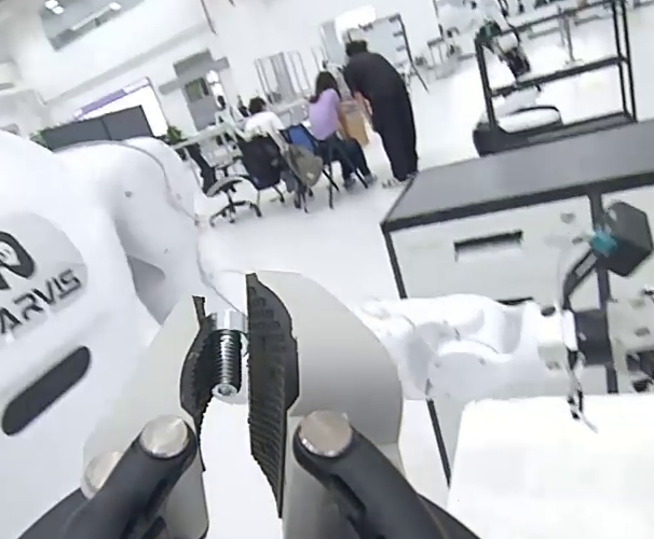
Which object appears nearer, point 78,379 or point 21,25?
point 78,379

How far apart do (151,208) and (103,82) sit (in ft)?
20.775

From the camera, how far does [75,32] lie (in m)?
5.798

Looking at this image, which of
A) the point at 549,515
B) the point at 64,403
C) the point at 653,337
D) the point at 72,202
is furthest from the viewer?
the point at 549,515

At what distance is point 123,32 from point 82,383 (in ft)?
21.962

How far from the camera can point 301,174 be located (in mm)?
3847

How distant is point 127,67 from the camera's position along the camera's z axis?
597.0 cm

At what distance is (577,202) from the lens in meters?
0.872

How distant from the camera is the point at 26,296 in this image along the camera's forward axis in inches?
9.88

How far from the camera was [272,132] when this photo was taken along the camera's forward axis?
154.76 inches

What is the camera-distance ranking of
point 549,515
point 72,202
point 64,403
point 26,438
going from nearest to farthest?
point 26,438
point 64,403
point 72,202
point 549,515

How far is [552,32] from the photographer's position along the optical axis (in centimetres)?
453.0

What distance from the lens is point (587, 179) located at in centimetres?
87.4

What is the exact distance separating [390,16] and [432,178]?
571.1cm

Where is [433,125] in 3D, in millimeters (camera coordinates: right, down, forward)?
(907, -1308, 4992)

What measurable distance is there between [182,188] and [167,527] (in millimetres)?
421

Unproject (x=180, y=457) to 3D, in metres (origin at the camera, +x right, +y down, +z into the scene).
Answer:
(-0.025, 0.031, 0.079)

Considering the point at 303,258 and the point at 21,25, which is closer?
the point at 303,258

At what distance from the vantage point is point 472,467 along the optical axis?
67.8 cm

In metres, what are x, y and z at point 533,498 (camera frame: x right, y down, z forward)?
(0.236, 0.271, 0.605)

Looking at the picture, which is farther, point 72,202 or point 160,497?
point 72,202

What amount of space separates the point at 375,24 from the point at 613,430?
6271 mm

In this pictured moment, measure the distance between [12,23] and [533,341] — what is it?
686.4 centimetres
